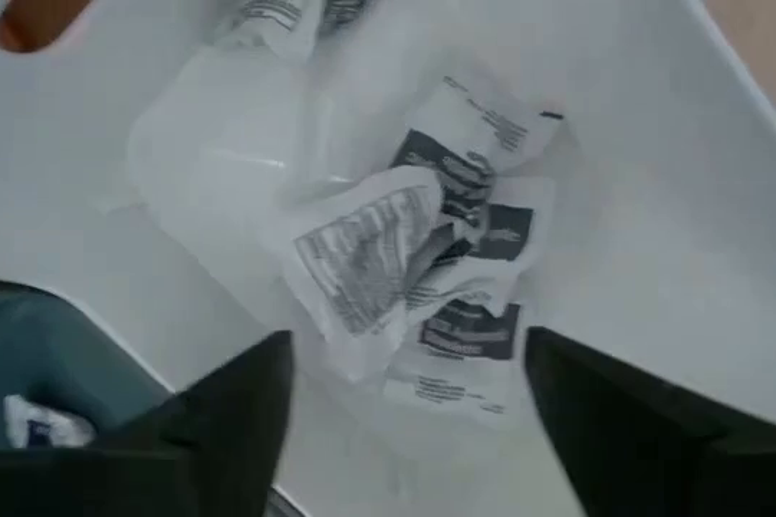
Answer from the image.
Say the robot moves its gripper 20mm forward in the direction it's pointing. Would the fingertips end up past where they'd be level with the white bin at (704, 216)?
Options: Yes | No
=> No
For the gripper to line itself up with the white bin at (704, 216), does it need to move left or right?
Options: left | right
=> right
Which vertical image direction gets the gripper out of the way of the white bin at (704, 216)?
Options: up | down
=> down
